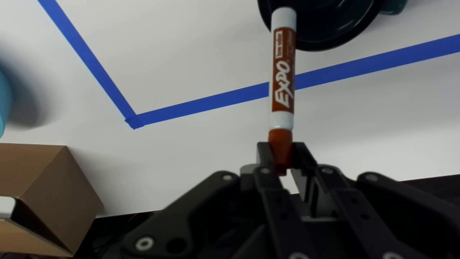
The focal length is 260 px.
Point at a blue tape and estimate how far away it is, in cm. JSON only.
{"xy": [438, 48], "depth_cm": 31.8}
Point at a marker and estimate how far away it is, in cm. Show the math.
Pixel: (283, 15)
Edges: (269, 90), (294, 91)
Size in pixels = sqrt((294 - 269)^2 + (91 - 90)^2) = 25 px
Actual size ≈ 1.7 cm
Distance = focal length * actual size / size in pixels = 260 * 1.7 / 25 = 17.7 cm
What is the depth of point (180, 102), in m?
0.412
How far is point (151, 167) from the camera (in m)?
0.522
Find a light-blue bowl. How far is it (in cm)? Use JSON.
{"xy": [5, 87], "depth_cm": 40.4}
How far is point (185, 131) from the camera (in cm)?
45.0
